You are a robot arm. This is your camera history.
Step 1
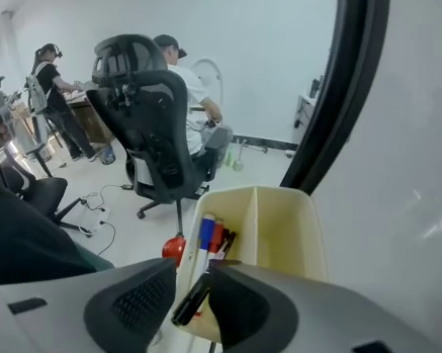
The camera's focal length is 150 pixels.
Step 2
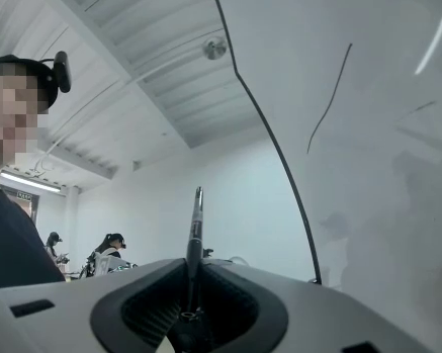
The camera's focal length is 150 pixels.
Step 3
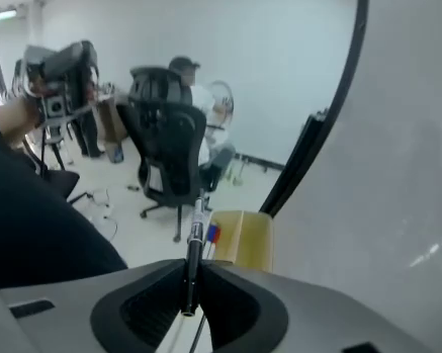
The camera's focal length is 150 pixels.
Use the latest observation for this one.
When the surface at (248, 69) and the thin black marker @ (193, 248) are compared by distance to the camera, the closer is the thin black marker @ (193, 248).
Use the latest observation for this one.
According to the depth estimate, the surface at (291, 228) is 189 mm from the camera.
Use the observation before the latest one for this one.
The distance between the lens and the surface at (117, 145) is 2258 mm.
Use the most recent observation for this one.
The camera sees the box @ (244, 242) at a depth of 290 mm.
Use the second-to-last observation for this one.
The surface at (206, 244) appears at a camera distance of 1887 mm.
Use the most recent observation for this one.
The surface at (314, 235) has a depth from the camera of 138 mm.
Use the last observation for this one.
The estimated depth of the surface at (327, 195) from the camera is 138 mm.
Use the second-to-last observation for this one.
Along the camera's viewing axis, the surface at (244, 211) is 1949 mm out.
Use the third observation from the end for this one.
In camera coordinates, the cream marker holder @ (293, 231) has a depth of 141 mm.
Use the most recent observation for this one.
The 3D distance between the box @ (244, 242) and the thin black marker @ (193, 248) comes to 213 mm.
